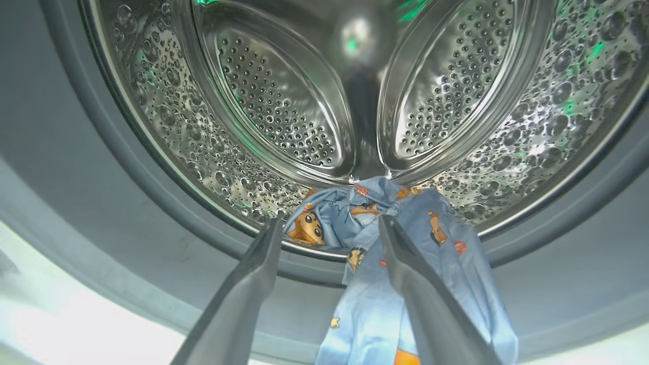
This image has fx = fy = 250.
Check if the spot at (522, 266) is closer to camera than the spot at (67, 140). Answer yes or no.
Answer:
no
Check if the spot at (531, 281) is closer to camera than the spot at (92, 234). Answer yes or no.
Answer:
no
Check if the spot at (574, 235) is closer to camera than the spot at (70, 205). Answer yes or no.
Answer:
no
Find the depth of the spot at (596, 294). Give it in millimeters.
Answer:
It's about 130 millimeters away.
